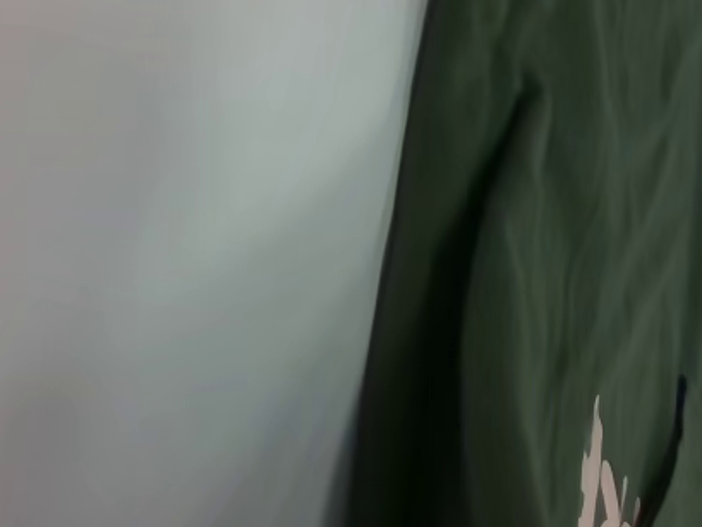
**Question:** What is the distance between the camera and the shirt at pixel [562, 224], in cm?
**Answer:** about 32.0 centimeters

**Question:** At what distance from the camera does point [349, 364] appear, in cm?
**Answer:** about 21.6 centimeters

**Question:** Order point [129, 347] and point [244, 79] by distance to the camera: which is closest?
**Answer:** point [129, 347]

